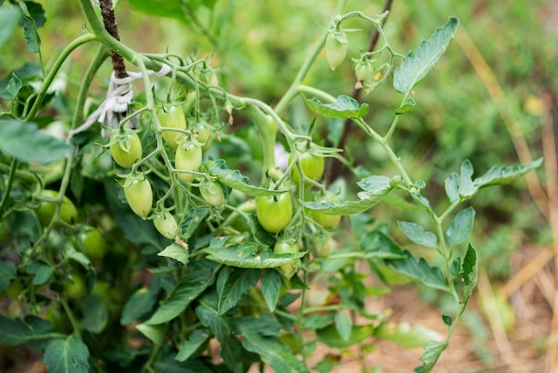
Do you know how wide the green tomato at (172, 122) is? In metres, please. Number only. 0.023
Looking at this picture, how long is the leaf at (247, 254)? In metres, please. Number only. 0.092
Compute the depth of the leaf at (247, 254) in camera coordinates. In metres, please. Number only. 0.847
